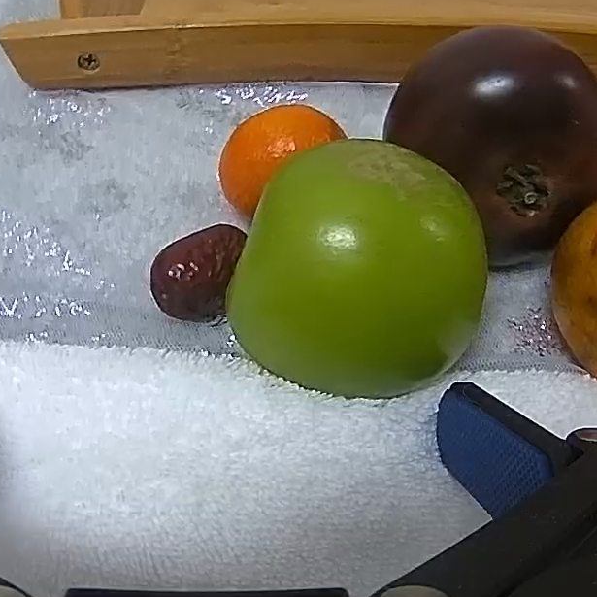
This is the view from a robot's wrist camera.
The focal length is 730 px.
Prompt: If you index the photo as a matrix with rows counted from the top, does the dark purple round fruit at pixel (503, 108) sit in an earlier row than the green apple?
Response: yes

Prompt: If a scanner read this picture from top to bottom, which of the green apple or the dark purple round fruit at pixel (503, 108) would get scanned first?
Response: the dark purple round fruit

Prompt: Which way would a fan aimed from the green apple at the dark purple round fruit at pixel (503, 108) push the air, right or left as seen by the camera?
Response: right

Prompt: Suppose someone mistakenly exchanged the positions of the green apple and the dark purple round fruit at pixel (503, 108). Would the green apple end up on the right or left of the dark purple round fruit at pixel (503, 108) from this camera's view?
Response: right

